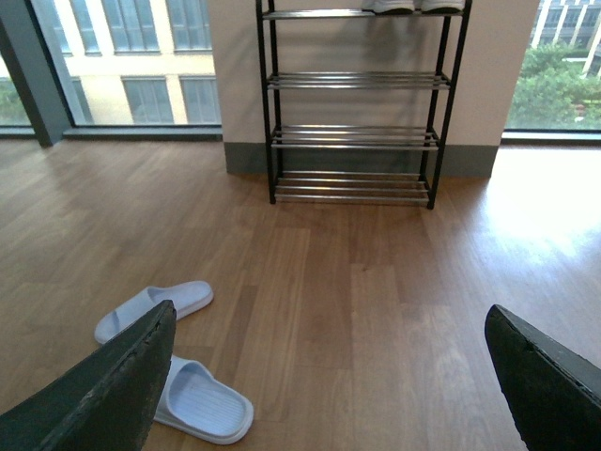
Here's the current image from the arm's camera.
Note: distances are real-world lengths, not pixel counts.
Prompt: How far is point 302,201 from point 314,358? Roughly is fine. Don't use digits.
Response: six hundred twelve millimetres

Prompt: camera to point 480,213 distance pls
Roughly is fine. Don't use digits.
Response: one thousand one hundred forty-six millimetres

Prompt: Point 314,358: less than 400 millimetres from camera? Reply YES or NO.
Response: NO

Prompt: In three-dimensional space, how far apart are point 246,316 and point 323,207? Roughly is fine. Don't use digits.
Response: five hundred three millimetres

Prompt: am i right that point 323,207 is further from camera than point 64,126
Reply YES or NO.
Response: NO

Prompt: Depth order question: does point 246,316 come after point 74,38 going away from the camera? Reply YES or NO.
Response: NO

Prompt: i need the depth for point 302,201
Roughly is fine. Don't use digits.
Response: one thousand two hundred twenty-two millimetres

